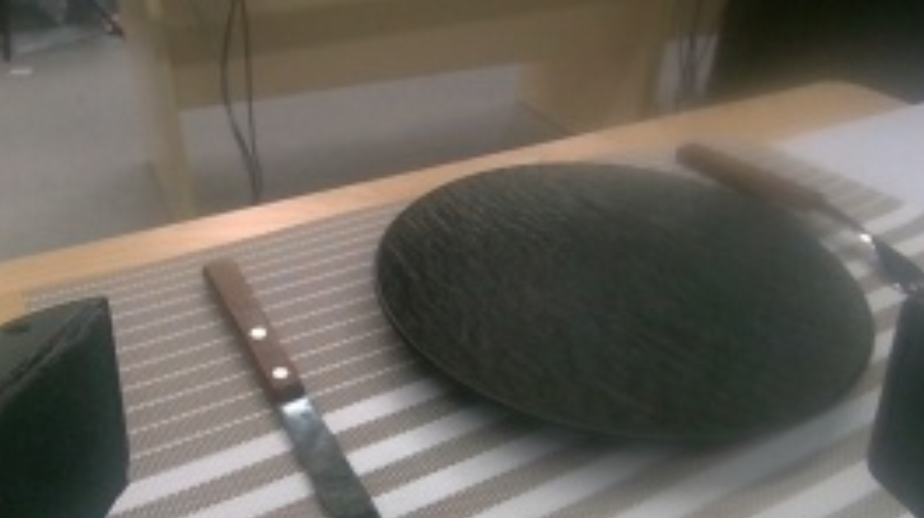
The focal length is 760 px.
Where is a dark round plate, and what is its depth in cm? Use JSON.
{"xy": [621, 295], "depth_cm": 34.4}
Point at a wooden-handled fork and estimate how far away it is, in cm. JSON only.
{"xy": [831, 215], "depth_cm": 41.8}
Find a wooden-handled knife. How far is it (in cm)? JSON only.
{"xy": [320, 435], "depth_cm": 27.6}
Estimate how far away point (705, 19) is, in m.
1.839
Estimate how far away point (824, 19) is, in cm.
111.4
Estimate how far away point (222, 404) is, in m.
0.293
